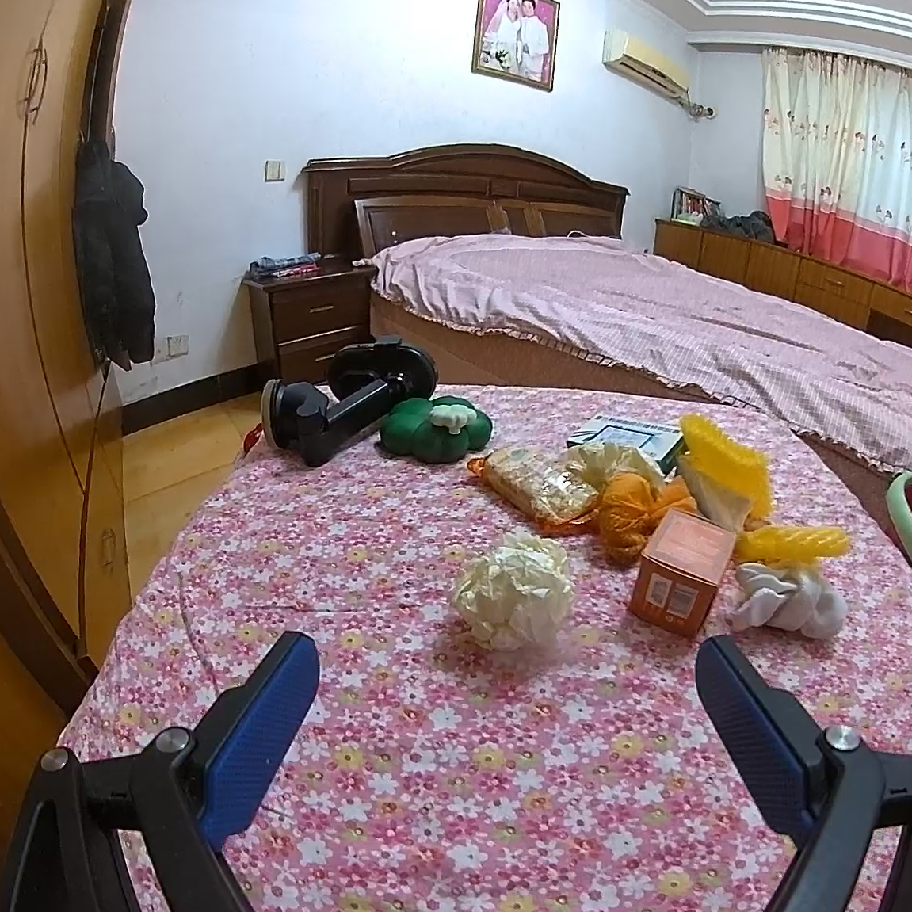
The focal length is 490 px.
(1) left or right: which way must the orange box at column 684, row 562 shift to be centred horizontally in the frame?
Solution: left
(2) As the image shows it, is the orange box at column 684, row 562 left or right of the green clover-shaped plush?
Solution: right
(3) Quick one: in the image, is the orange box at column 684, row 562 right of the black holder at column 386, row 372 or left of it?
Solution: right
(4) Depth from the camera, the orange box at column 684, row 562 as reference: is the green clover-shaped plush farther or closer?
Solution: farther
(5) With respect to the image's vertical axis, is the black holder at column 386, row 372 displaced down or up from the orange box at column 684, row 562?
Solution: up
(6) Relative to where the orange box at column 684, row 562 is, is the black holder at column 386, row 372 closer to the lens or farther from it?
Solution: farther
